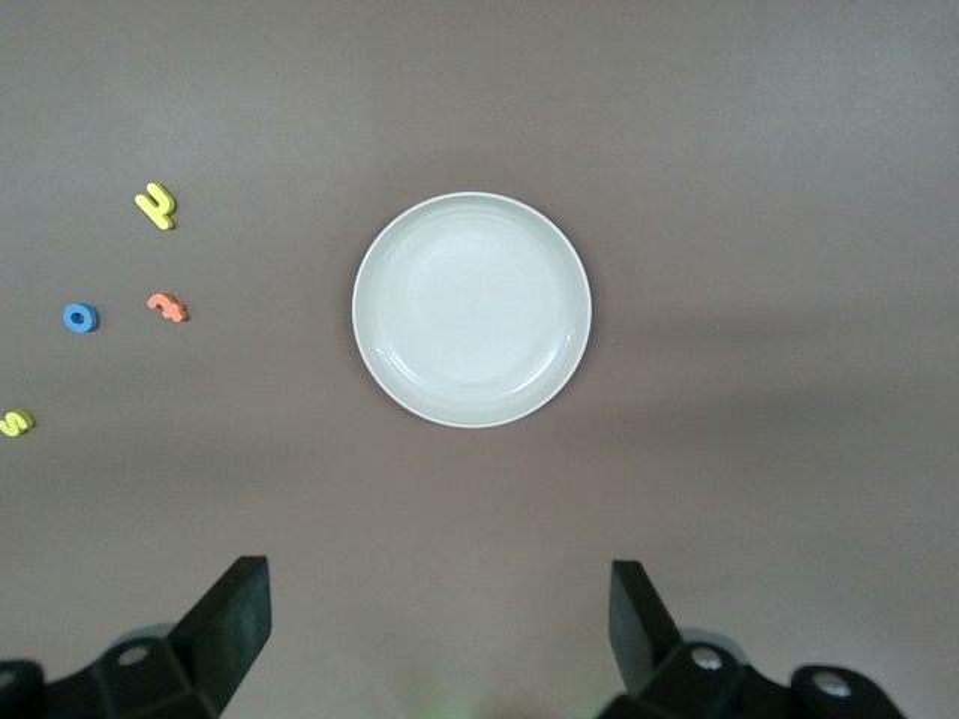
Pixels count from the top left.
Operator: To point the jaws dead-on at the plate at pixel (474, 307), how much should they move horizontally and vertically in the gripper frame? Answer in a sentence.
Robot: It's 6 millimeters to the right and 67 millimeters up in the gripper's frame.
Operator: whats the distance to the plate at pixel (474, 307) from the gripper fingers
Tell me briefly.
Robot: About 352 millimeters from the plate.
